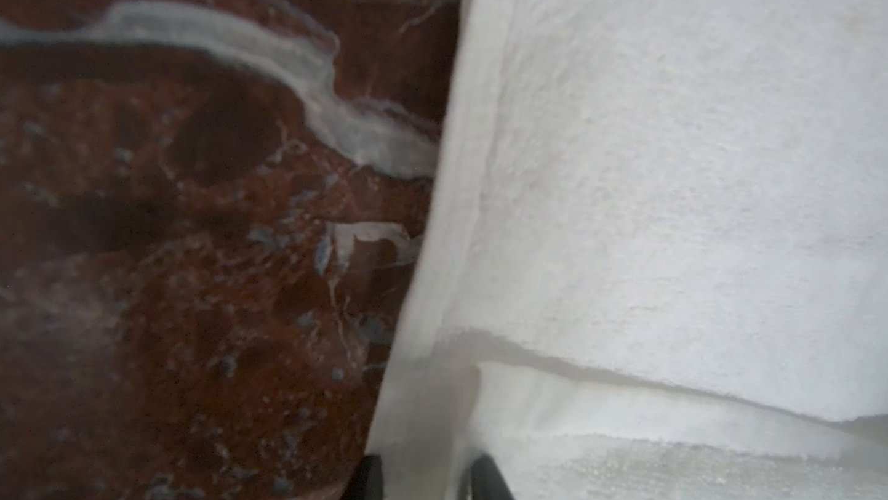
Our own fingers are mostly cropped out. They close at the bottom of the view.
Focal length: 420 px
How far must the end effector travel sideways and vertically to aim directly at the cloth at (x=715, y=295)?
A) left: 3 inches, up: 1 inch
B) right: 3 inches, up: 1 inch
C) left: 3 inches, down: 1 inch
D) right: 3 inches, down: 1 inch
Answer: B
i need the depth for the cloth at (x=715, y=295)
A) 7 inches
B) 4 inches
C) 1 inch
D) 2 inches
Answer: B
